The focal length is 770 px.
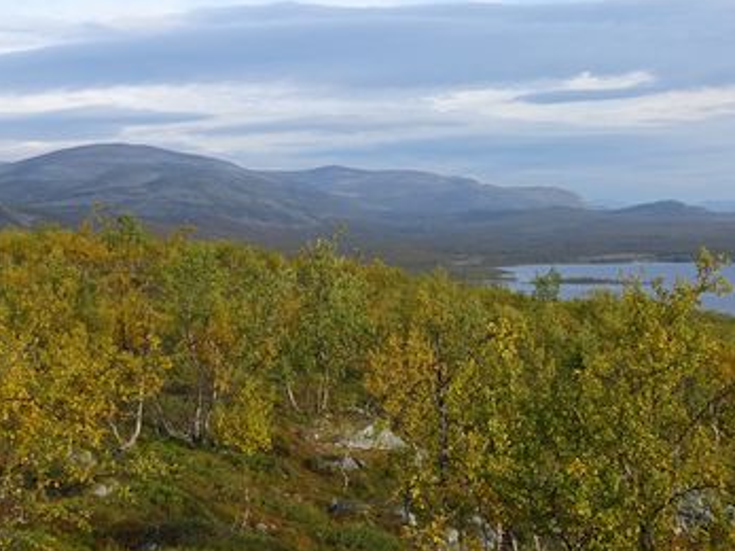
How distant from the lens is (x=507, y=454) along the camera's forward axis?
26453mm

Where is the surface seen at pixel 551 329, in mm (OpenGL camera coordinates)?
(17001, -4962, -69498)

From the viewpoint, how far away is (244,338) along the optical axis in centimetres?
5855

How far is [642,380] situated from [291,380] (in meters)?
45.0

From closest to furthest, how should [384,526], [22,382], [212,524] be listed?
[22,382], [212,524], [384,526]

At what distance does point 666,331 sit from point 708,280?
2.50 meters

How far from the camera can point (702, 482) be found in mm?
30050

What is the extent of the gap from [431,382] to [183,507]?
16.8m

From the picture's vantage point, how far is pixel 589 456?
2546cm

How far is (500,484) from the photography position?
26.6 m

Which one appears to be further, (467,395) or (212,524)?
(212,524)

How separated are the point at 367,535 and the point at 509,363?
18.6 m

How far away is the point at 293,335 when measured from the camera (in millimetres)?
68035

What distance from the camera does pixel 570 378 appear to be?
29.2 metres

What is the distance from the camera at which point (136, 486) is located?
4284cm

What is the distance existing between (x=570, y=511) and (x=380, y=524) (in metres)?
22.3

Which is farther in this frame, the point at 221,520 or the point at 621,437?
the point at 221,520

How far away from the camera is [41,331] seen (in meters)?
46.1

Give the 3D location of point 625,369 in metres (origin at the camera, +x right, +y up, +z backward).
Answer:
(9.39, -3.42, -27.32)

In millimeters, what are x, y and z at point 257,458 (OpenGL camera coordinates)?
(-7422, -12607, -53857)

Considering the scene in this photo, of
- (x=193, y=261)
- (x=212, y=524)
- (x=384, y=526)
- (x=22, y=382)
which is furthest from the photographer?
(x=193, y=261)

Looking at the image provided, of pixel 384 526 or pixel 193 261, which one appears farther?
pixel 193 261

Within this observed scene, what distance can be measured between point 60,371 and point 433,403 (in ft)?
48.7
